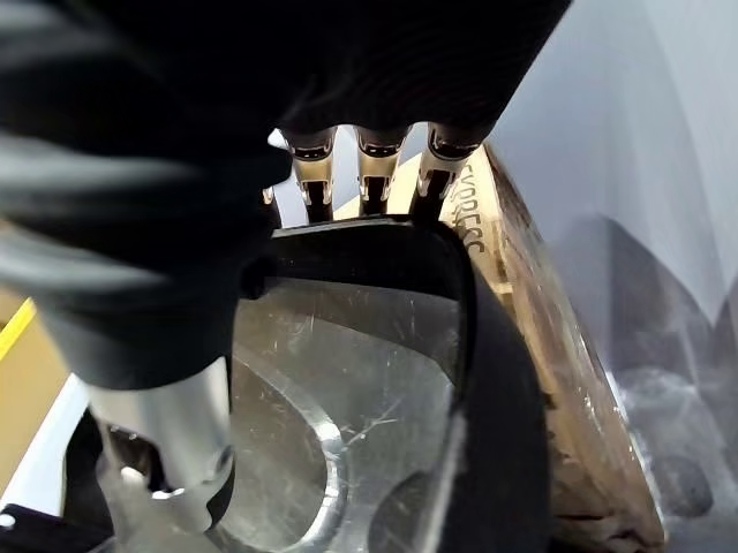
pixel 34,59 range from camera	38 millimeters
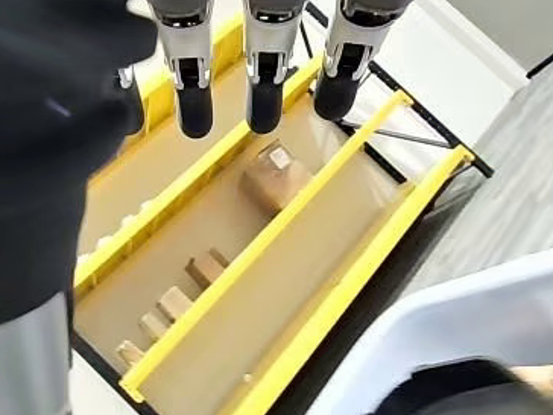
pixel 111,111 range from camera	62 millimeters
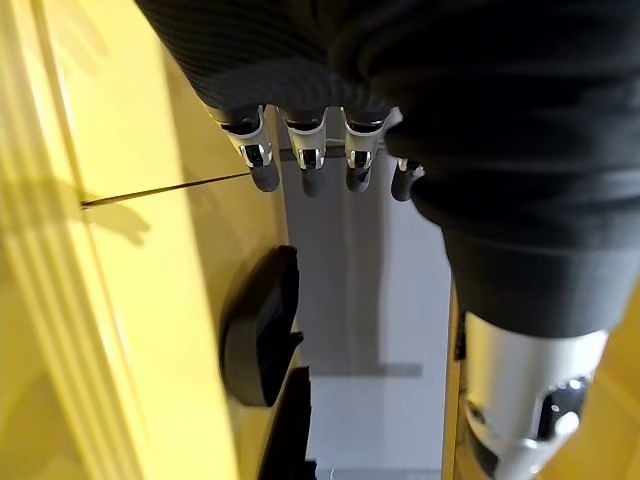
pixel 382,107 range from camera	104 millimeters
